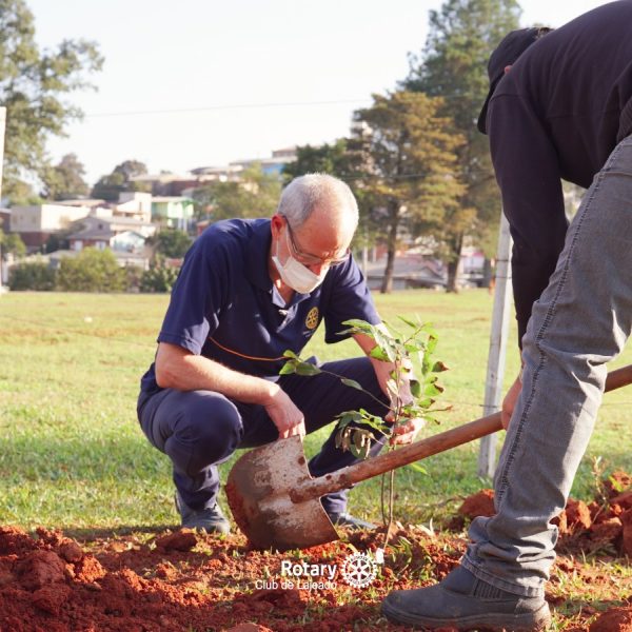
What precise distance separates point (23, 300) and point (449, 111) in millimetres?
30380

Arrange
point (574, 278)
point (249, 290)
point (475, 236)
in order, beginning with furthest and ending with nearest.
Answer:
point (475, 236) → point (249, 290) → point (574, 278)

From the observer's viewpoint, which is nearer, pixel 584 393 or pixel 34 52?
pixel 584 393

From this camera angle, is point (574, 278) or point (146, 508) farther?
point (146, 508)

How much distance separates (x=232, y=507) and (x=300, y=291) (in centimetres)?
86

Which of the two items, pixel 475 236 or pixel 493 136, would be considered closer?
pixel 493 136

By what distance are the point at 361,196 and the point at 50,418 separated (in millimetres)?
42783

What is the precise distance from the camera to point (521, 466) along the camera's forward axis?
2354 mm

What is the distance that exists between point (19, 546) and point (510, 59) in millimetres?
2136

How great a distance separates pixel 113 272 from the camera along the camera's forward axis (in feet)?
155

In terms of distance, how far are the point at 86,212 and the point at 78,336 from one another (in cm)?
3878

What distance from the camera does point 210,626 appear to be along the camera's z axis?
2.58 m

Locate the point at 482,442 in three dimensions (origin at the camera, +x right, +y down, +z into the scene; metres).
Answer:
(0.94, 0.72, 5.37)

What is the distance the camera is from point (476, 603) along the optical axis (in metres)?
2.46

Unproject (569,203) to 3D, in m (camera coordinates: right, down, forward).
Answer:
(13.89, -6.15, 52.09)

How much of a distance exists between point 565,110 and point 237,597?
1671 mm

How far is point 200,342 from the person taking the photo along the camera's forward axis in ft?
11.6

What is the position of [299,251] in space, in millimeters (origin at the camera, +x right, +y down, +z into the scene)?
(-60, -240, 3520)

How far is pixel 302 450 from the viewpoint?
10.9 feet

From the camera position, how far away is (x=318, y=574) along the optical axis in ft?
10.1

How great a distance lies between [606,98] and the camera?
7.75ft

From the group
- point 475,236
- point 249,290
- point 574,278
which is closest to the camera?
point 574,278

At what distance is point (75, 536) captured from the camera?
371cm
